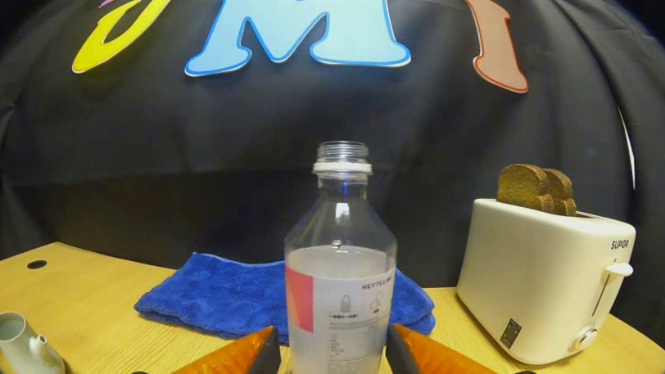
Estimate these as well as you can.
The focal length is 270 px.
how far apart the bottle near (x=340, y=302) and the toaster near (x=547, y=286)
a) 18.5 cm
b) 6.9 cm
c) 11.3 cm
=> a
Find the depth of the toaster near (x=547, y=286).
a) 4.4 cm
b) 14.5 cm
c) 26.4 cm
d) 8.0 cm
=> b
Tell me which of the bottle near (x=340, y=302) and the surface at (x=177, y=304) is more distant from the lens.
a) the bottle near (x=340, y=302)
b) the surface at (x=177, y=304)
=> b
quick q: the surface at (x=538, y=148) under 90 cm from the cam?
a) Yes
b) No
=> a
